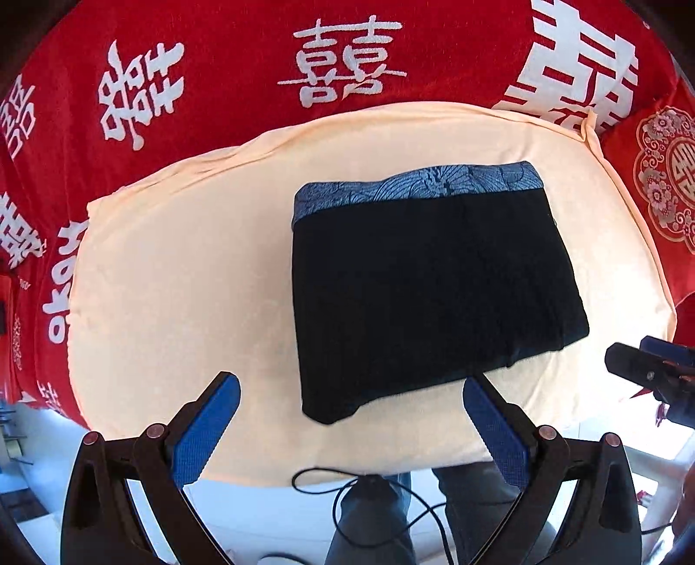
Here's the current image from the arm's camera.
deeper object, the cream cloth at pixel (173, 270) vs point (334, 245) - The cream cloth at pixel (173, 270).
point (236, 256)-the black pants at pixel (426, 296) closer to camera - The black pants at pixel (426, 296).
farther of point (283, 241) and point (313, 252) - Point (283, 241).
